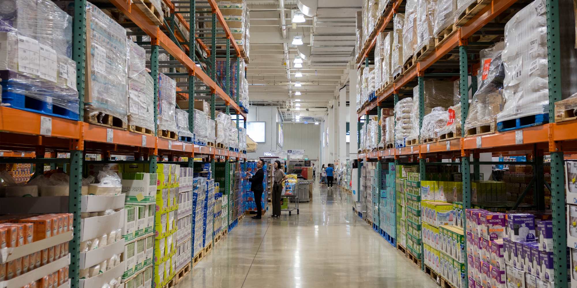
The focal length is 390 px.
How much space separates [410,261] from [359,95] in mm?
6521

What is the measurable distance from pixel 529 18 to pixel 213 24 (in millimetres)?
6050

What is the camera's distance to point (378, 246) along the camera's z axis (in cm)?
809

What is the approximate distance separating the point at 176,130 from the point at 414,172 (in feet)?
14.0

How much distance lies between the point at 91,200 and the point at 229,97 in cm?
661

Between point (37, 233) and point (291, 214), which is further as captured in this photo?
point (291, 214)

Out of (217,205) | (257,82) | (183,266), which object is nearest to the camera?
(183,266)

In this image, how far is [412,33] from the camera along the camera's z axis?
6586 millimetres

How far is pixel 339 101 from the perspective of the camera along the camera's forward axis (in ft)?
91.7

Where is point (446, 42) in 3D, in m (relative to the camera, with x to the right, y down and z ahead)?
(2.18, -1.41, 5.35)

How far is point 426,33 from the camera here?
581 cm

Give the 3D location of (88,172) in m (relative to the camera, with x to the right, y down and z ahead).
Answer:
(-2.17, 0.31, 4.21)

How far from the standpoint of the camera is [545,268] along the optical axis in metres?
3.18

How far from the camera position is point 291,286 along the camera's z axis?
551 centimetres

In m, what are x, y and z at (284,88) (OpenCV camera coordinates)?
(-0.29, -4.18, 29.34)

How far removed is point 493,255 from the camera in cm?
394

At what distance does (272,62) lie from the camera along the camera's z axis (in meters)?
22.7

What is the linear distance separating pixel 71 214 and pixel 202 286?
2.88 metres

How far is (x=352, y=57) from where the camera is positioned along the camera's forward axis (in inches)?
766

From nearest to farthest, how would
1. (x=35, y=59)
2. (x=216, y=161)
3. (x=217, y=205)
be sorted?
(x=35, y=59) < (x=217, y=205) < (x=216, y=161)

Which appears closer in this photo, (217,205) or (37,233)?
(37,233)

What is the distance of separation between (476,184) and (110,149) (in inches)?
201

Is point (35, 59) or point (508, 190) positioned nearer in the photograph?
point (35, 59)
